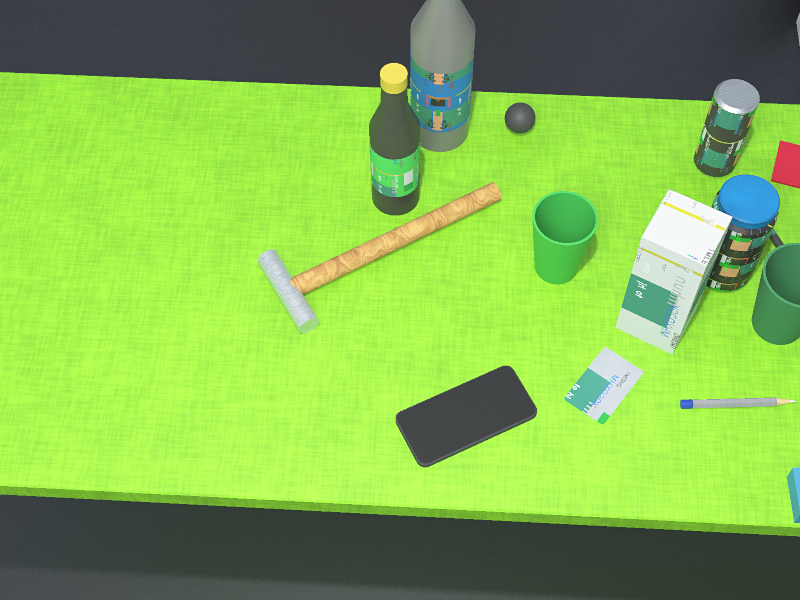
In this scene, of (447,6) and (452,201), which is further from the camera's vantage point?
(452,201)

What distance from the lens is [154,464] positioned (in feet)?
4.53

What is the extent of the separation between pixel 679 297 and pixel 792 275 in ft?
0.58

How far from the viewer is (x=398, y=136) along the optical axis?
142.1 cm

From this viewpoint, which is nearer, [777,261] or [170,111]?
[777,261]

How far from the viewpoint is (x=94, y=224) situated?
1545 millimetres

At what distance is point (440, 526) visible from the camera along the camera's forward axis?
2.07m

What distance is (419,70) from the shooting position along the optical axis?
58.34 inches

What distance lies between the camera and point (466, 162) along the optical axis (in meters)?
1.59

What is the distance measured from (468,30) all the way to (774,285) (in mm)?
463

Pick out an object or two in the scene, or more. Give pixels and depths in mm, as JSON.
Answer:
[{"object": "box", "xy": [671, 270], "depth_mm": 1318}, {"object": "hammer", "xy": [364, 254], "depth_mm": 1492}]

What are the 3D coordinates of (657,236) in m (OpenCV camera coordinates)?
(0.268, -0.066, 1.298)

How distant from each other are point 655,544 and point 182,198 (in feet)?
3.28

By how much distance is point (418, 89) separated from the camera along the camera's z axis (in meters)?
1.51

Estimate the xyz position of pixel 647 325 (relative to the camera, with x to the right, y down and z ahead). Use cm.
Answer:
(28.3, 2.9, 142.5)

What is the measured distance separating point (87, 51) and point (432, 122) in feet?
4.25

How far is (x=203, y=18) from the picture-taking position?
2.65m

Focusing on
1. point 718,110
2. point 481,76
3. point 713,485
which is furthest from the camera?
point 481,76
